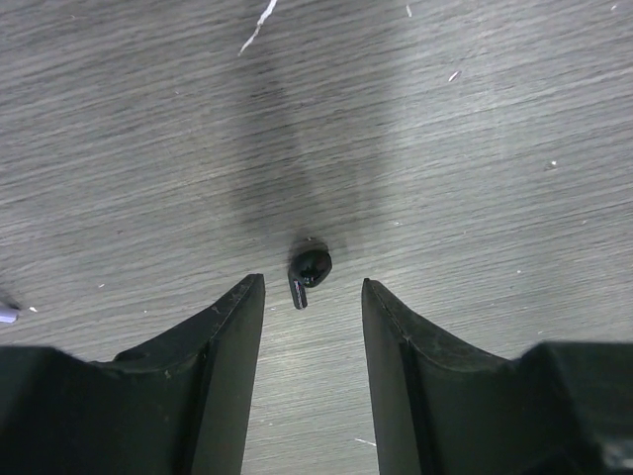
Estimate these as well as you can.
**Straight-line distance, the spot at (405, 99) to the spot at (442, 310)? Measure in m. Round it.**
0.10 m.

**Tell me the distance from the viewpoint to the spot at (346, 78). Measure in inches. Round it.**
5 in.

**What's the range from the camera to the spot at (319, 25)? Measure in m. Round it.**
0.11 m.

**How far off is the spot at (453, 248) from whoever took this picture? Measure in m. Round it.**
0.16 m.

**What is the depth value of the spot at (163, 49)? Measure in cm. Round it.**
11 cm.

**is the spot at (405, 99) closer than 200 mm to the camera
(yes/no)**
Yes.

